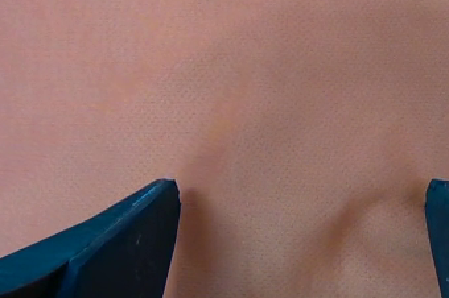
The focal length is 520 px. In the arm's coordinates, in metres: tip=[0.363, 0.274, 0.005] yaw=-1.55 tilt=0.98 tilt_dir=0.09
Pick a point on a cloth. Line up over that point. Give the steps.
Cloth: at (310, 11)
Going straight down, the gripper lands at: (302, 192)
Offset right in the image ≈ 0.003 m
Offset up in the image ≈ 0.056 m
Image right, in the arm's axes = (cos(yaw), sin(yaw)) = (cos(-1.55), sin(-1.55)) = (0.021, -1.000)
Image up, in the arm's axes = (-sin(yaw), cos(yaw)) = (1.000, 0.021)
Move = offset right × image right + offset up × image up = 0.003 × (0.021, -1.000) + 0.056 × (1.000, 0.021) = (0.056, -0.002) m
Goal = tip + move = (0.363, 0.274) + (0.056, -0.002) = (0.419, 0.272) m
Length of the move = √(0.056² + (-0.002)²) = 0.056 m
Lined up before the move (within 0.02 m)? 0.056 ≥ 0.02, so no
